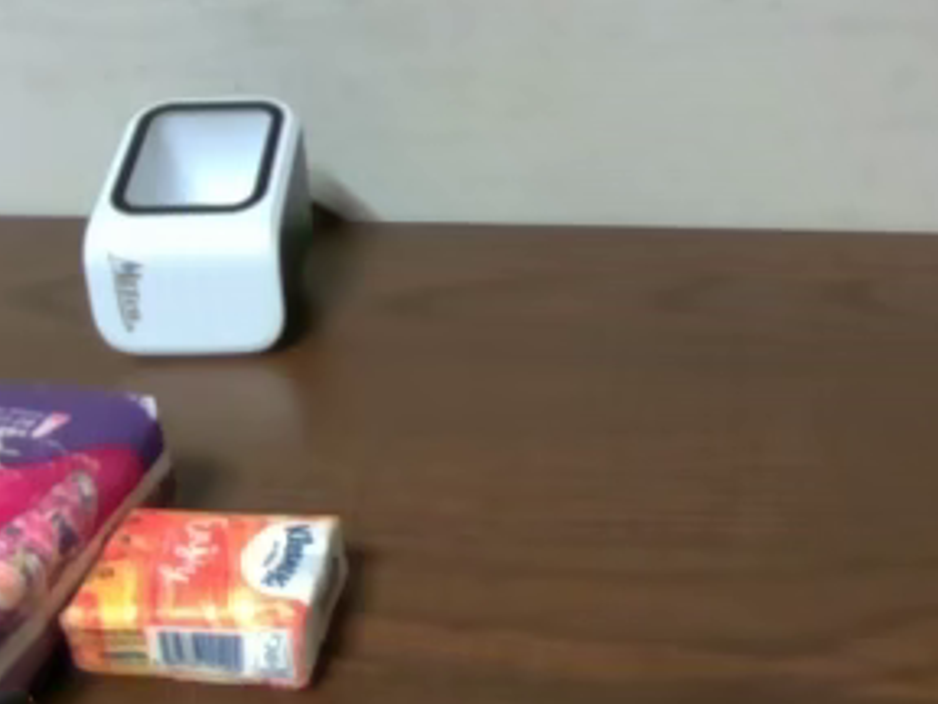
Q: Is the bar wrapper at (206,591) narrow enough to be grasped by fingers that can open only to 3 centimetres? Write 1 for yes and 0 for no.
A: 0
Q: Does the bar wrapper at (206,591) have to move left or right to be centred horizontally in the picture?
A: right
